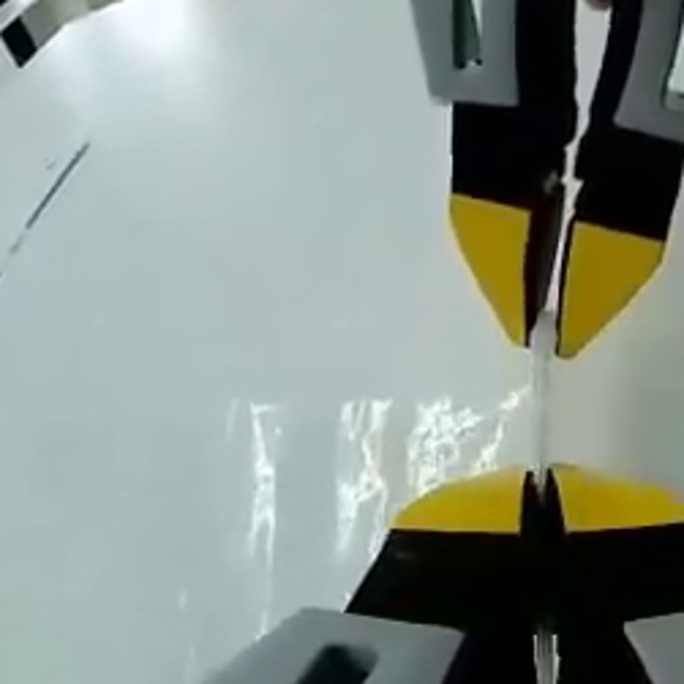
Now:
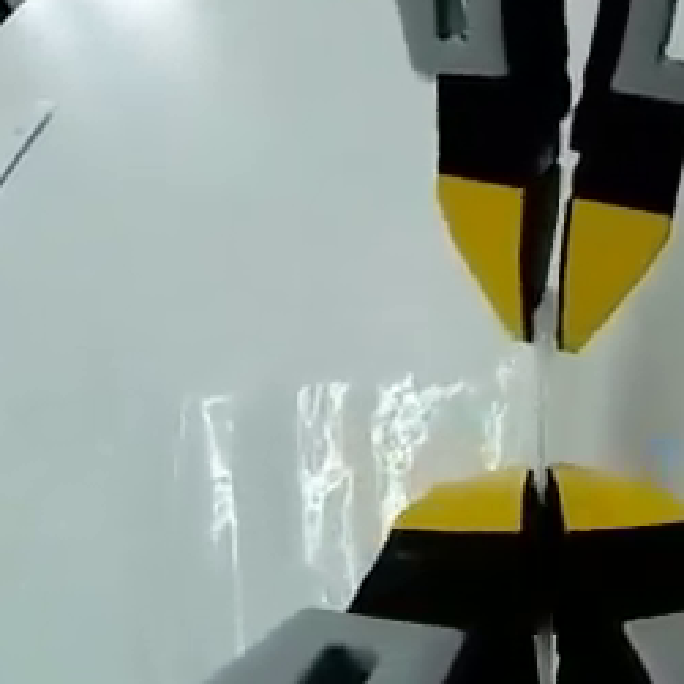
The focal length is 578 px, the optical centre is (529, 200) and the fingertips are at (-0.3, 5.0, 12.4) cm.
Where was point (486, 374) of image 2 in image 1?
[504, 390]
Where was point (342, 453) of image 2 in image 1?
[377, 466]
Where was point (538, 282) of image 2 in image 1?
[540, 295]
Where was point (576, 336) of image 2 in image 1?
[572, 345]
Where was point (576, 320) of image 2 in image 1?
[573, 331]
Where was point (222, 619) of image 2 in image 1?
[247, 627]
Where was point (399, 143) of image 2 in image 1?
[413, 169]
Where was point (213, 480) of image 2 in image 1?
[251, 487]
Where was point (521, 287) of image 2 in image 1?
[525, 300]
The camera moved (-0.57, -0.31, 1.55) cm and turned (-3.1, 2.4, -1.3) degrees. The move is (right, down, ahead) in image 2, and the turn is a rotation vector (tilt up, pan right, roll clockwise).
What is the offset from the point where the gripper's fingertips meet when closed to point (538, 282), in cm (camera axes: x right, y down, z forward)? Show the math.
Same point in image 1: (540, 295)
Lens distortion: small
Corrected for the turn = (540, 295) rotated by (3.1, -2.4, 1.3) degrees = (514, 263)
Disparity in x = 514 - 538 = -24 px
Pixels from centre = 514 - 529 = -15 px
Depth = (focal length · move right - pixels from centre · move ahead) / disparity = (578 · (-0.57) - (-15) · 1.55) / (-24) = (-329.46 - (-23.25)) / (-24) = -306.21 / (-24) = 12.8 cm
Right of the camera = (x - centre x) · depth / focal length = (538 - 529) · 12.8 / 578 = 0.2 cm
Down from the camera = (y - centre y) · depth / focal length = (282 - 200) · 12.8 / 578 = 1.8 cm
From the fingertips = (right, down, depth) - fingertips = (0.2, 1.8, 12.8) - (-0.3, 5.0, 12.4) = (0.5, -3.2, 0.4) cm
Between the fingers? no
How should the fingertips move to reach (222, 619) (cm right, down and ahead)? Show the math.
Same point in image 1: (247, 627)
Lens distortion: too large to triangulate
Estimated depth ≈ 14.3 cm
Right of the camera ≈ -11.0 cm
Down from the camera ≈ 15.0 cm
From the fingertips = (right, down, depth) - fingertips = (-11.0, 15.0, 14.3) - (-0.3, 5.0, 12.4) = (-10.7, 10.0, 1.9) cm
Between the fingers? no
